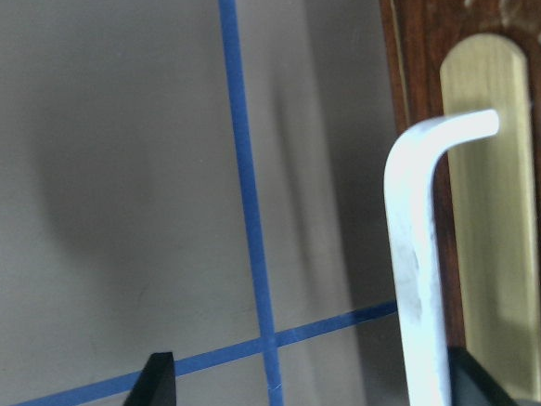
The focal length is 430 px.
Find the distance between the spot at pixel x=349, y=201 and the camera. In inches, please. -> ~11.4 in
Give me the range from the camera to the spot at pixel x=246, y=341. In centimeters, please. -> ~27.4 cm
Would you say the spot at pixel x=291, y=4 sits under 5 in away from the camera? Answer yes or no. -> no
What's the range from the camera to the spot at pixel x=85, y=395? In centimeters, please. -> ~24.2 cm
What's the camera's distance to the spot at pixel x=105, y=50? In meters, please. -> ~0.226 m
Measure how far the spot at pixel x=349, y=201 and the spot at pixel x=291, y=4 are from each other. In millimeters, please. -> ~129 mm
